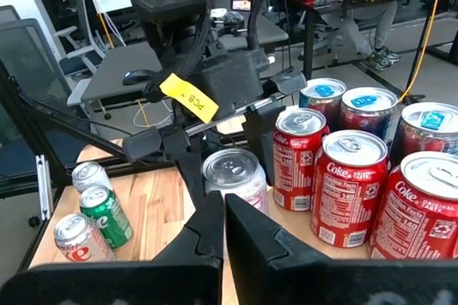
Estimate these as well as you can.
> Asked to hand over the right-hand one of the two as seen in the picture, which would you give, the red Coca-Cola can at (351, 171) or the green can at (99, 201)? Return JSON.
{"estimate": "the red Coca-Cola can"}
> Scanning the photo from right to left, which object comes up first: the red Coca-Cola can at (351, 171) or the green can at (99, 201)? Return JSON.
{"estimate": "the red Coca-Cola can"}
